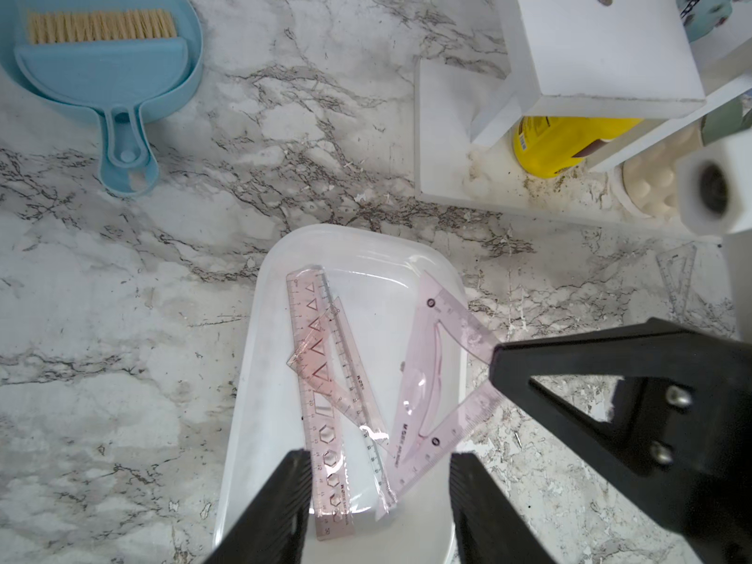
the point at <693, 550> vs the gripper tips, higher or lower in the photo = lower
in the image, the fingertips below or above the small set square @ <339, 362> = below
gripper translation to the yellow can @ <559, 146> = 0.18 m right, 0.06 m up, 0.28 m forward
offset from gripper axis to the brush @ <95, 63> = 0.23 m left, 0.13 m up
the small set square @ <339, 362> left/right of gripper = left
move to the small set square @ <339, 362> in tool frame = 0.03 m left, 0.10 m down, 0.16 m forward
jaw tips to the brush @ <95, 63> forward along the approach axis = 0.25 m
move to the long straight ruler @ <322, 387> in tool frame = 0.05 m left, 0.11 m down, 0.15 m forward
